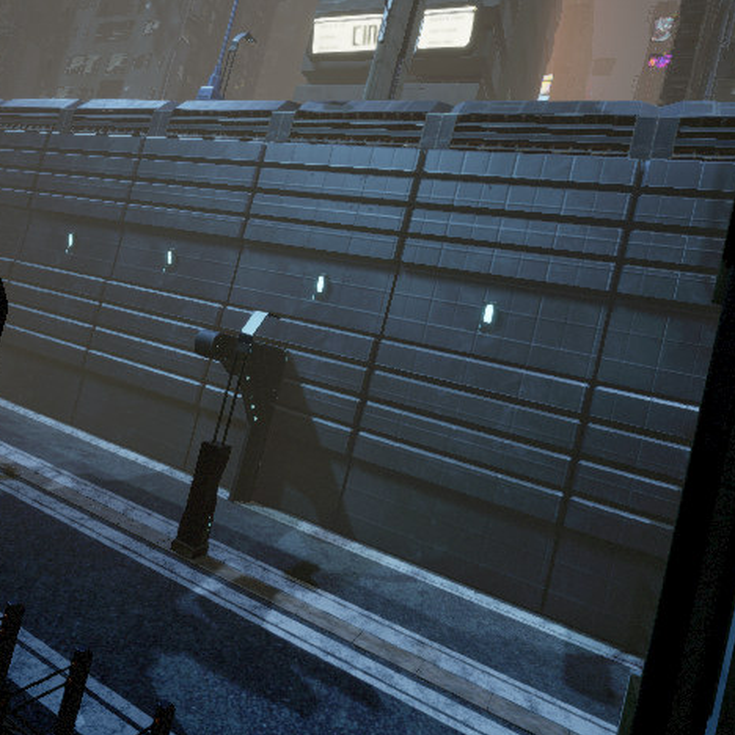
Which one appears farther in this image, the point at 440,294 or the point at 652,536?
the point at 440,294

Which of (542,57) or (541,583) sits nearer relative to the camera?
(541,583)

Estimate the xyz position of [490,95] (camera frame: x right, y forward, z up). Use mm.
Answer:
(7560, 30255, 16744)

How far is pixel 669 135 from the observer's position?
12948 millimetres

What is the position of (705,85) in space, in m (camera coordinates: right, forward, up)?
(15.27, 22.28, 12.75)

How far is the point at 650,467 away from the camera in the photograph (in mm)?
12035

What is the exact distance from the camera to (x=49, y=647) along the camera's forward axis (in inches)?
285

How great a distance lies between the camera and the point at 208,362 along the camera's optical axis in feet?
57.4

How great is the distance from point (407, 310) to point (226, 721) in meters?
10.9

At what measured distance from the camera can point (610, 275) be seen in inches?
503

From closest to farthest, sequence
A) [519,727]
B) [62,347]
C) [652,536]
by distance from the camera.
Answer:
1. [519,727]
2. [652,536]
3. [62,347]

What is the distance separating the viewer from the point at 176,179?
62.0ft

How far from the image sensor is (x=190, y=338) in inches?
701

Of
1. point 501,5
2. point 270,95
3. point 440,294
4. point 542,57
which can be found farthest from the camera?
point 270,95

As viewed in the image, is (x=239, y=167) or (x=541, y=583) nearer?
(x=541, y=583)

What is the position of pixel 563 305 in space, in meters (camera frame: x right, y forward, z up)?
(5.20, 13.34, 1.67)

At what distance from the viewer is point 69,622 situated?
7913 millimetres

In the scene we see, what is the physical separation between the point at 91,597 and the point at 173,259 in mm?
13093

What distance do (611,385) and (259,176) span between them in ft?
43.0

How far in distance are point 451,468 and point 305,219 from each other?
9.22 meters

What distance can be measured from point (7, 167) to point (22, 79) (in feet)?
105

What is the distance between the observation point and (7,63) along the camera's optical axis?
146 ft

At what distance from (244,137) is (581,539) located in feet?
56.6
